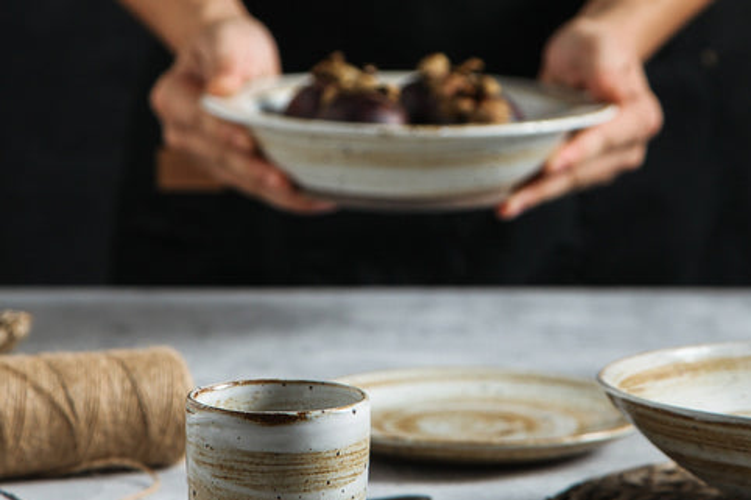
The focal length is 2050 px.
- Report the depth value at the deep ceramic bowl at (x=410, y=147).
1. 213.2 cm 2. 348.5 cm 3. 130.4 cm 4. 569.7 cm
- 3. 130.4 cm
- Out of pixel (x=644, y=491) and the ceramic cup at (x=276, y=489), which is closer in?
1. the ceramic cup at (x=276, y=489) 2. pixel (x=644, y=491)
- 1. the ceramic cup at (x=276, y=489)
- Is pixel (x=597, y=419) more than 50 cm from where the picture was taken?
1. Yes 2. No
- 1. Yes
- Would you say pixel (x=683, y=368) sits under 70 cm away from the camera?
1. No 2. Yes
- 1. No
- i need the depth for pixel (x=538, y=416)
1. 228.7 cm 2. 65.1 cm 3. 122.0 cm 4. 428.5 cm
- 3. 122.0 cm
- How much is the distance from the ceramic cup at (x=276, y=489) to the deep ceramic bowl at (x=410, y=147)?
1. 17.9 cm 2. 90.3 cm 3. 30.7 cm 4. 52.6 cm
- 4. 52.6 cm
